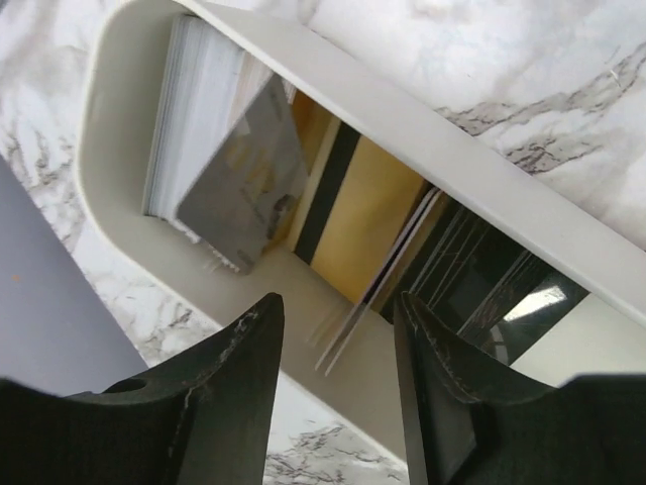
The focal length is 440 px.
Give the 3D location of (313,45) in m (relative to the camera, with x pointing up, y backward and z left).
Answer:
(0.075, -0.169, 0.003)

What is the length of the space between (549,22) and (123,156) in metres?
0.173

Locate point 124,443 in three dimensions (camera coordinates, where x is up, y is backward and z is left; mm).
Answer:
(-23, -52, 23)

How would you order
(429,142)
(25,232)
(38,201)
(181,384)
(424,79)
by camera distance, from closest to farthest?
(181,384)
(429,142)
(424,79)
(38,201)
(25,232)

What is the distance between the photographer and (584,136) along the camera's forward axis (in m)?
0.165

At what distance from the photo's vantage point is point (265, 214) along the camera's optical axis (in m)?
0.182

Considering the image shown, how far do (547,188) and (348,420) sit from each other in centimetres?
12.2

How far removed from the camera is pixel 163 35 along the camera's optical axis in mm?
160

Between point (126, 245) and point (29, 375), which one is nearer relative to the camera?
point (126, 245)

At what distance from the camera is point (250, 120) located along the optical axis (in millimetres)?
132

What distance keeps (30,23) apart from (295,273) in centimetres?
21.5

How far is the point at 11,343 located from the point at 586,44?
389 mm

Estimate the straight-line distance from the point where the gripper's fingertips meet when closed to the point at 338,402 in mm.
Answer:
43

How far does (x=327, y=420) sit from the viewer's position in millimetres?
281

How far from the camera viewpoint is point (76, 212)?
0.310 meters

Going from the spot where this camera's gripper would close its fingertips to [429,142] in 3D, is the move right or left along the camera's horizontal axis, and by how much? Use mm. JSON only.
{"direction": "right", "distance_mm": 28}

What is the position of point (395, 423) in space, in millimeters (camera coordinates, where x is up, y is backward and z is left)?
(-72, -169, -29)

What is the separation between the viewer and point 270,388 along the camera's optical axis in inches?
4.95

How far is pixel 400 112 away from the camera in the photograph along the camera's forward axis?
0.152 meters

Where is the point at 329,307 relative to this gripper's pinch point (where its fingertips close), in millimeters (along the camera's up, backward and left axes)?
(-10, -55, 3)

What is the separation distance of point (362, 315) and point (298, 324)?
0.036 metres

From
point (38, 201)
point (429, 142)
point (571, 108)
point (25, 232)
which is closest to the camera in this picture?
point (429, 142)

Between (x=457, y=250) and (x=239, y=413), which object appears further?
(x=457, y=250)

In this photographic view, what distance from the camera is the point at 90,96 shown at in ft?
0.527

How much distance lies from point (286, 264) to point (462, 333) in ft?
0.293

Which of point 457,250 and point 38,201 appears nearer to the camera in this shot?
point 457,250

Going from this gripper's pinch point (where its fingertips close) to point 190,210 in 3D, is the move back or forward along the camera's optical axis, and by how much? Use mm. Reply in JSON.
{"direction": "back", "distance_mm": 22}
